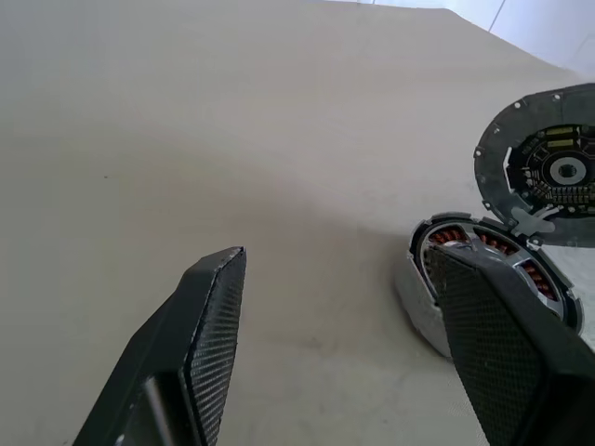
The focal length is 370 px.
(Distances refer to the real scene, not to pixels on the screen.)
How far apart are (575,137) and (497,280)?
144 mm

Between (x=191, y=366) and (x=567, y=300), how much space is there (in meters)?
0.204

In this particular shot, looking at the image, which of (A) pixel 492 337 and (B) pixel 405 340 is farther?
(B) pixel 405 340

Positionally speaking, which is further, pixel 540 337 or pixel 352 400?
pixel 352 400

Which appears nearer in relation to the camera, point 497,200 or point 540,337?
point 540,337

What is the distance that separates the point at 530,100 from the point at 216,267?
178mm

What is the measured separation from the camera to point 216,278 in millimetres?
78

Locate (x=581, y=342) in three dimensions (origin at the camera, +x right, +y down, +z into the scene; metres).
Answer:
(0.047, 0.020, 0.061)

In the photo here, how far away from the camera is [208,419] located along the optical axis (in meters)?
0.069

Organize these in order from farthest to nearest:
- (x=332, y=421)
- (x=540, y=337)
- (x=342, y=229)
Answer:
(x=342, y=229), (x=332, y=421), (x=540, y=337)

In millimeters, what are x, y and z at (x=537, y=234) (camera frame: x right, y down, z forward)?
(132, 5, 200)

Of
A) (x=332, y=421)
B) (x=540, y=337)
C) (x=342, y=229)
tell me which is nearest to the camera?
(x=540, y=337)

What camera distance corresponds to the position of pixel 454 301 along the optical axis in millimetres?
91

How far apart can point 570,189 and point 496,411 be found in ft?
0.524

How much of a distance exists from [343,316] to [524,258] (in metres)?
0.105

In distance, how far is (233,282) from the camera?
0.091 metres

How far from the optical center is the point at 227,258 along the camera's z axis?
89 mm

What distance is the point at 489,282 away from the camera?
0.074 metres

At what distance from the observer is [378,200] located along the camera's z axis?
0.885 ft

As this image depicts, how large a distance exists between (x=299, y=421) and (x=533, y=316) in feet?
0.401

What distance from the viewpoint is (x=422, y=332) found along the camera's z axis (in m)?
0.190

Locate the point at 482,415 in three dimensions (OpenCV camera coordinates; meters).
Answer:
(0.038, 0.040, 0.075)

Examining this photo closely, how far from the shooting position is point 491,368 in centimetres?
7.2
